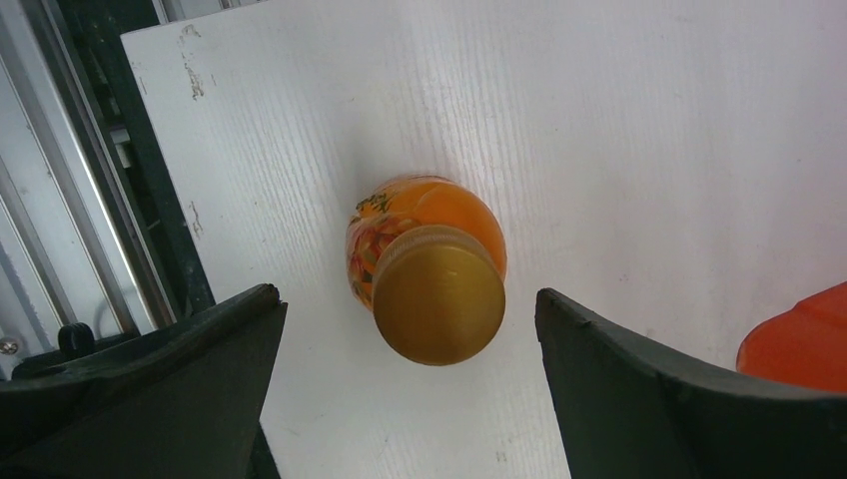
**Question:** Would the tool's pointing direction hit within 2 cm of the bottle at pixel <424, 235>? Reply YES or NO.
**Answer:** NO

